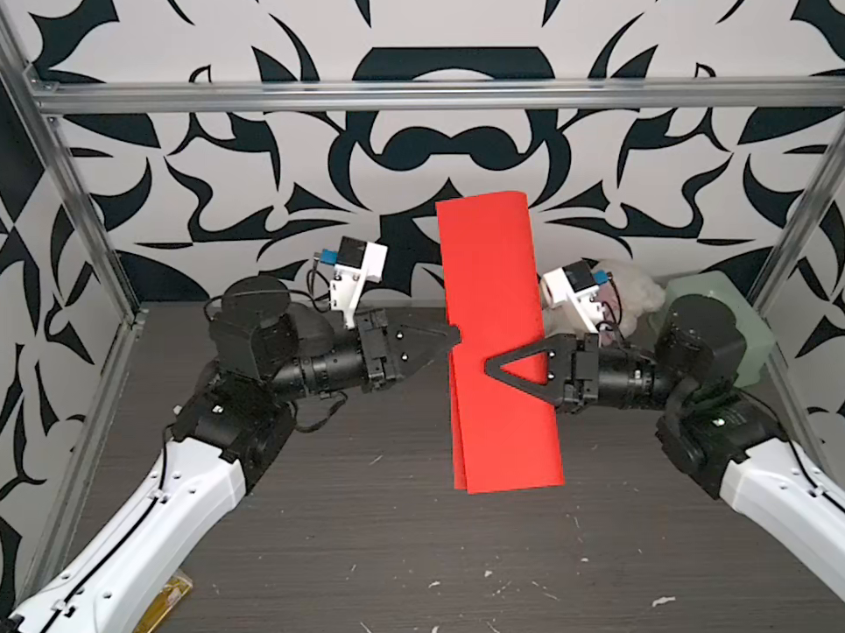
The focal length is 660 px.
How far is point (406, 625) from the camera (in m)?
0.862
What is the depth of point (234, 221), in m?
1.124
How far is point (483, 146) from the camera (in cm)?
101.9
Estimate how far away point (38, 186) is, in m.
0.988
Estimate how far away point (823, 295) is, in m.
1.084
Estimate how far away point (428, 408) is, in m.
0.644
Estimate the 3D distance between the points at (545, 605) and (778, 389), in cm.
59.8
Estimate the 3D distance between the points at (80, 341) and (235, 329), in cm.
72.8
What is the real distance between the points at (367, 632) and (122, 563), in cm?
47.4
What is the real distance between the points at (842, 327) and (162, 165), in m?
1.091
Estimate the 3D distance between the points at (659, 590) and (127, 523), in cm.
69.3
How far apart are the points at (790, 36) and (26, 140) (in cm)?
108.0
